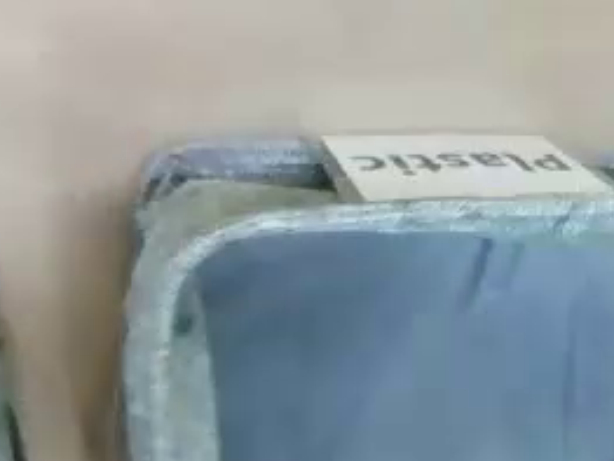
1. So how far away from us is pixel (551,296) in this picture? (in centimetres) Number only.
39.9
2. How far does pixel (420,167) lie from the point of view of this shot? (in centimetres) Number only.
33.9
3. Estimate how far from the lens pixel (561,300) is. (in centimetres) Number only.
40.0
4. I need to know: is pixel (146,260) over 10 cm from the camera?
Yep
